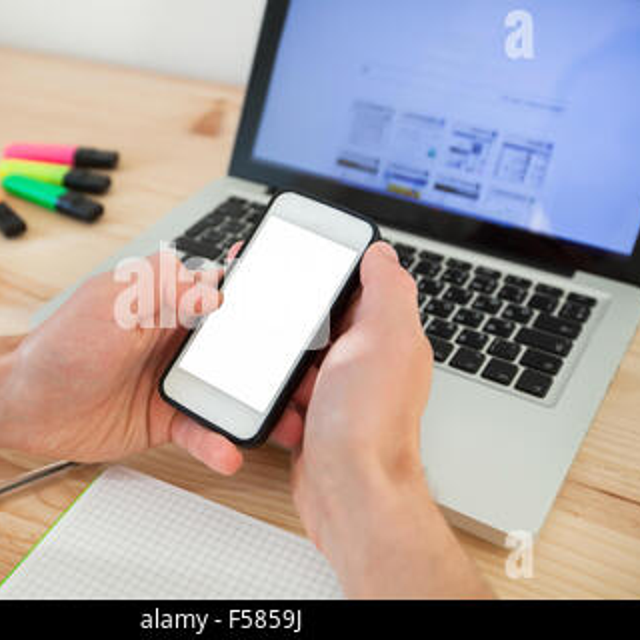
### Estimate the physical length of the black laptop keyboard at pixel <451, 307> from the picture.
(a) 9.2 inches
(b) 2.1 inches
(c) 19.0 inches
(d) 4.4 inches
a

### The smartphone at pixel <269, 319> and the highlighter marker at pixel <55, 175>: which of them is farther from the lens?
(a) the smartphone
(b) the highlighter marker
b

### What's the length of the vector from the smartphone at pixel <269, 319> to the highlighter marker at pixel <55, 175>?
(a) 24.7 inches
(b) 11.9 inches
b

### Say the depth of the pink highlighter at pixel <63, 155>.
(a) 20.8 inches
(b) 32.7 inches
b

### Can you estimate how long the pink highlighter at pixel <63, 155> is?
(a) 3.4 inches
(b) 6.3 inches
a

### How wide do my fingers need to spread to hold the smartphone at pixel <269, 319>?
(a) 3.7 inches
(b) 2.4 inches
b

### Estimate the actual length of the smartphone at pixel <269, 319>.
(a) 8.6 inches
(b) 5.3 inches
b

